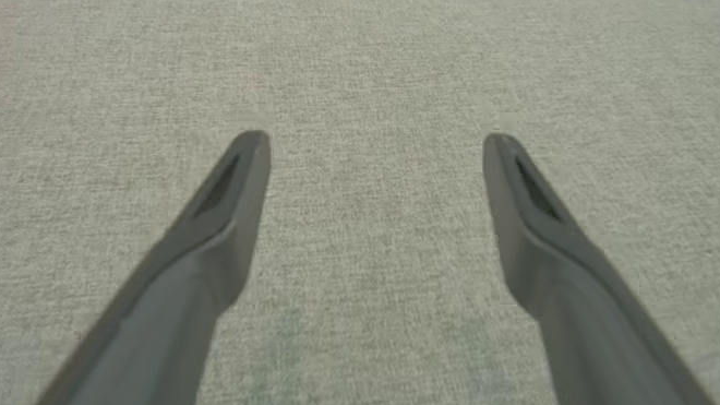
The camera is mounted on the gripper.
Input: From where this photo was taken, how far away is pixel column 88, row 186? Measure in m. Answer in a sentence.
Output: Pixel column 88, row 186 sits 0.165 m from the camera.
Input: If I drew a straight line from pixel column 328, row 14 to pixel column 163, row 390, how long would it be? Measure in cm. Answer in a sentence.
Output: A string stretched from pixel column 328, row 14 to pixel column 163, row 390 would measure 21.5 cm.
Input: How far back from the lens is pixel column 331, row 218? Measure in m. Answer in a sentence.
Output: The camera is separated from pixel column 331, row 218 by 0.164 m.
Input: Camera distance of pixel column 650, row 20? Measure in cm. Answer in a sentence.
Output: Looking through the camera, pixel column 650, row 20 is about 27.6 cm away.
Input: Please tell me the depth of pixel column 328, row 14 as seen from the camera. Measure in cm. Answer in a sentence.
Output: The estimated depth of pixel column 328, row 14 from the camera is 25.0 cm.
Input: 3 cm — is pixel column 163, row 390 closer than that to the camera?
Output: no
